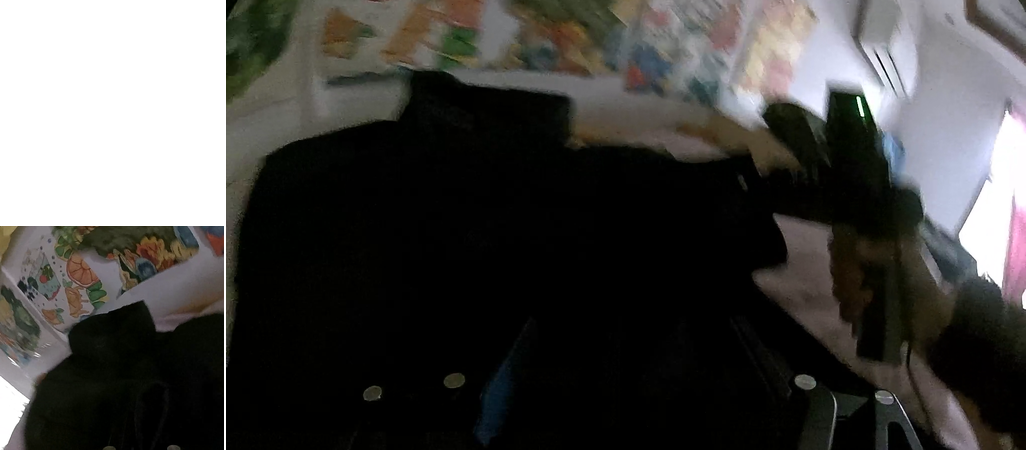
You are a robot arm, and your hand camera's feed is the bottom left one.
**Find the depth of the spot at (95,254). Write numbers in words.**
Three hundred ninety-five millimetres

**Find the depth of the spot at (216,267). Write numbers in words.**
Three hundred four millimetres

**Find the depth of the spot at (16,385). Write numbers in words.**
One thousand two hundred one millimetres

